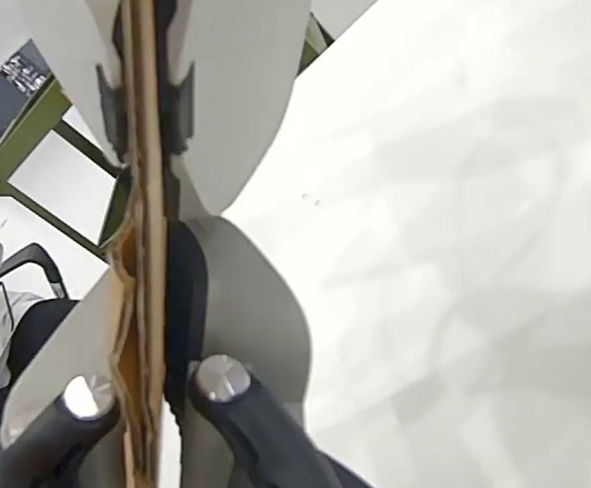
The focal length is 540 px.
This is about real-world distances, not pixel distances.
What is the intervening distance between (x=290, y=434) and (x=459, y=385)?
0.729 feet

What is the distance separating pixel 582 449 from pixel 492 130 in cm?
19.7

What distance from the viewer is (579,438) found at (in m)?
0.234

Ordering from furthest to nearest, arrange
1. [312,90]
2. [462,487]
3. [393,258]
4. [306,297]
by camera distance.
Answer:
[312,90], [306,297], [393,258], [462,487]

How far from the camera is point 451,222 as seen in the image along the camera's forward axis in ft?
1.113

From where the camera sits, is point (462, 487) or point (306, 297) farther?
point (306, 297)

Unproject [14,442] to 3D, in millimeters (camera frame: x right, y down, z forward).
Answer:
(-42, 30, 73)

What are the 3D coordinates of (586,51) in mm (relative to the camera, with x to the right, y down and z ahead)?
(166, -112, 336)

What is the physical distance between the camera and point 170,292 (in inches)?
3.82

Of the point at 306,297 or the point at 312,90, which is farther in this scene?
the point at 312,90

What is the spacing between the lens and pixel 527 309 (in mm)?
280

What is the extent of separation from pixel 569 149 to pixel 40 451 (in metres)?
0.311

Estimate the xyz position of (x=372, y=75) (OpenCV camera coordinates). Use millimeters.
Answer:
(66, -150, 484)

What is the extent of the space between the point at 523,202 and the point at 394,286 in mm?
84

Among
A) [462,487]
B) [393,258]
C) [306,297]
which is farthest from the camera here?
[306,297]

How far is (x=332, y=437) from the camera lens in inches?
12.38

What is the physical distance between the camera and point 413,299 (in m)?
0.329

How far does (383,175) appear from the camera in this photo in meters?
0.404

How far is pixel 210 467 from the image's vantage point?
8.4 cm

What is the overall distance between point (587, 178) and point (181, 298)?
0.262 meters

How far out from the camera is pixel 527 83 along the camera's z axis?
0.355 m

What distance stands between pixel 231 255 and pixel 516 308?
8.64 inches
